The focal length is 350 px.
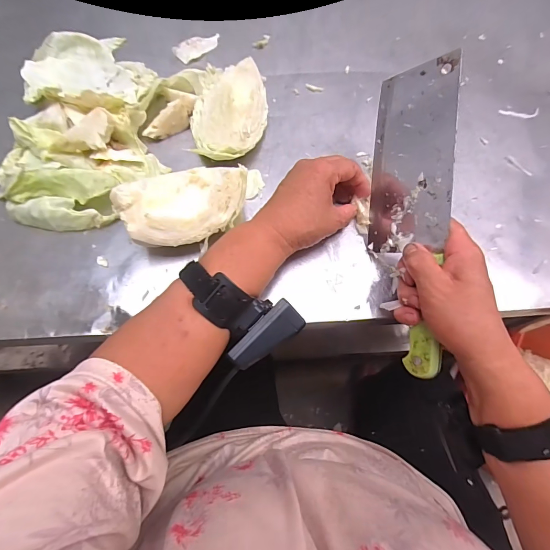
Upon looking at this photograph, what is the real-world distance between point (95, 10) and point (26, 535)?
0.660 metres

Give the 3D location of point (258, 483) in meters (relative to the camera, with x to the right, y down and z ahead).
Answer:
(-0.014, 0.177, 0.297)

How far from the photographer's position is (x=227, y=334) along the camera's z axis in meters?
0.302

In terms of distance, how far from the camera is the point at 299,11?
0.563 meters

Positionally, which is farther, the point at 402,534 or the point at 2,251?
the point at 2,251

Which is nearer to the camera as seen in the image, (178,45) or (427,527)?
(427,527)

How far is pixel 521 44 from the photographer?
534 millimetres

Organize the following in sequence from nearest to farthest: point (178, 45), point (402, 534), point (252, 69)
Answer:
1. point (402, 534)
2. point (252, 69)
3. point (178, 45)

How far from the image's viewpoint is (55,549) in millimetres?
172

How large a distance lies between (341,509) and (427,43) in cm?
62.3

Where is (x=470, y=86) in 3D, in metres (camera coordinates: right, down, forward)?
(0.281, -0.272, 0.503)

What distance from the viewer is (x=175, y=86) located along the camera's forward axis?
1.504 ft

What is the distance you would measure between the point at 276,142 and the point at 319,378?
78.5cm

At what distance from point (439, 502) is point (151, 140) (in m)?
0.553

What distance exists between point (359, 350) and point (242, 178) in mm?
699

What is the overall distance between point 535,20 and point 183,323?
0.712 metres

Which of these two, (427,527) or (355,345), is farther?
(355,345)

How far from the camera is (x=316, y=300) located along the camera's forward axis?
35.1cm

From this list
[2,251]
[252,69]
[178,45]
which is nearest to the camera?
[2,251]

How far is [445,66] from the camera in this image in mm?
312

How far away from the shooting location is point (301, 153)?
43.8 centimetres

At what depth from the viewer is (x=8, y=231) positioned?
0.367 m

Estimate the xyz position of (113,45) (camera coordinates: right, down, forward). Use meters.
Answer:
(-0.232, -0.330, 0.502)
